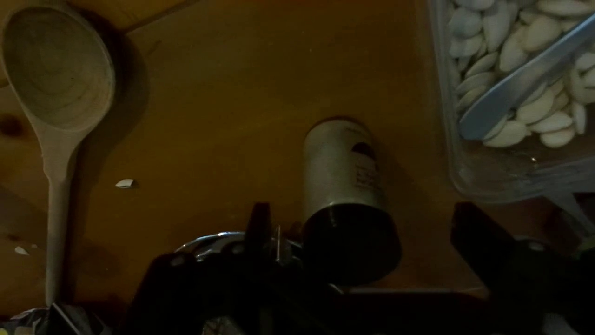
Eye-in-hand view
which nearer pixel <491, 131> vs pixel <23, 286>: pixel <491, 131>
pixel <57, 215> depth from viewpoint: 0.253 meters
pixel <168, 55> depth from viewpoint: 0.187 meters
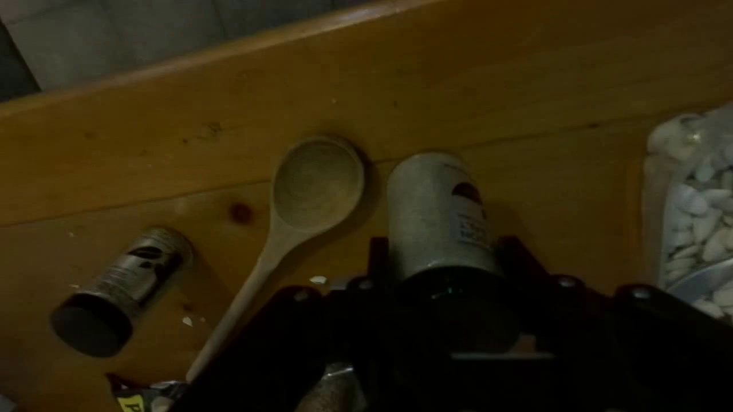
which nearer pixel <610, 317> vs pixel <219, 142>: pixel <610, 317>
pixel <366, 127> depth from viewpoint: 0.255 meters
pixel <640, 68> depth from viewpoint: 0.213 meters
